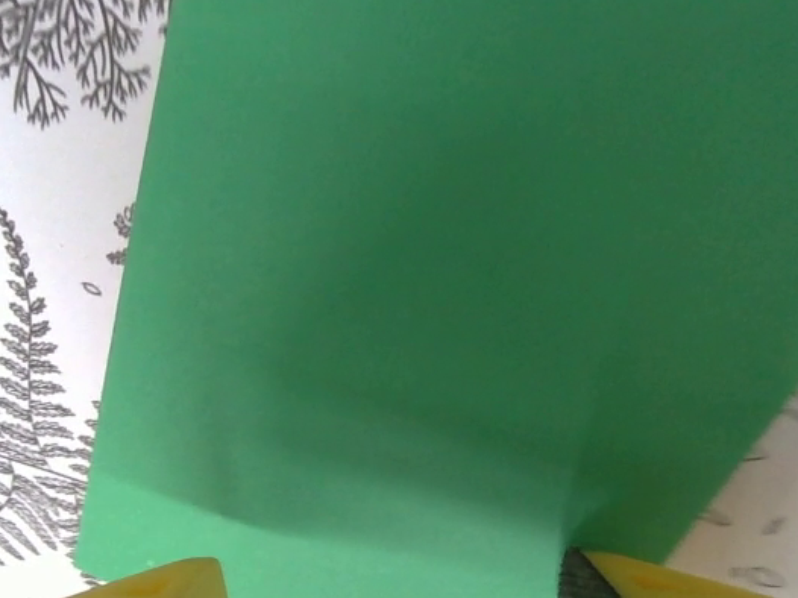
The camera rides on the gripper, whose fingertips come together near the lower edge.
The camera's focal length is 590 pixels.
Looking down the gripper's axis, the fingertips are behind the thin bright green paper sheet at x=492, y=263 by 0.9 cm.
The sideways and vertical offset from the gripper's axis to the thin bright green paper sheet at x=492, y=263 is 1.3 cm to the right and 4.9 cm up.
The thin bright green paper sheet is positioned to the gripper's right.
